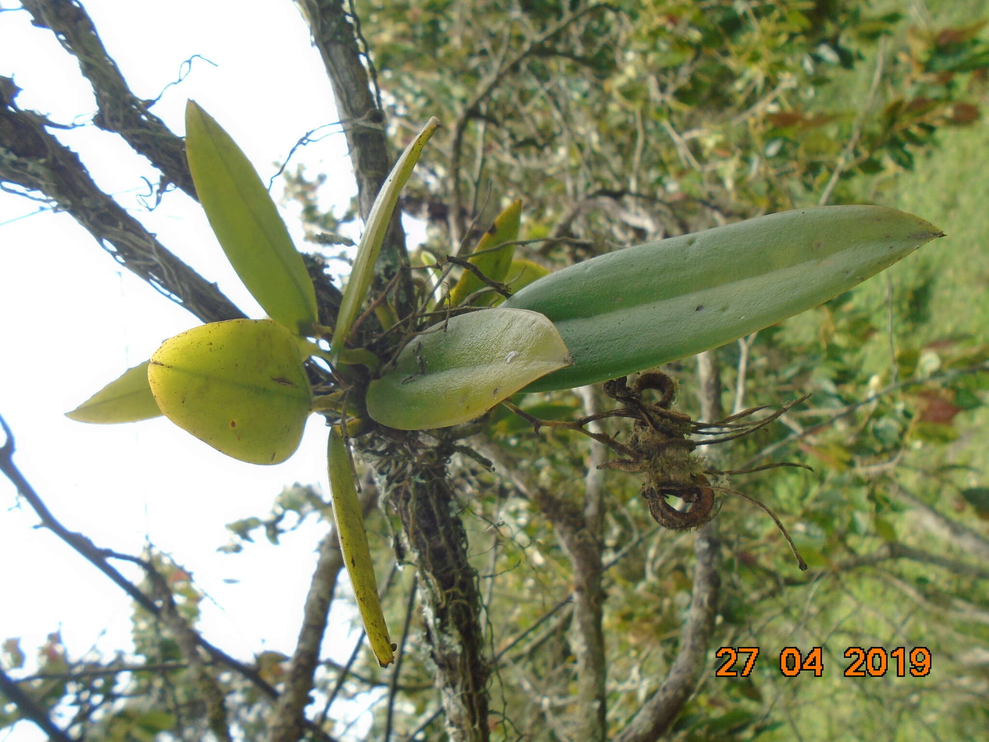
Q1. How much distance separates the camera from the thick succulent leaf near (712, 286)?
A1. 22.8 cm

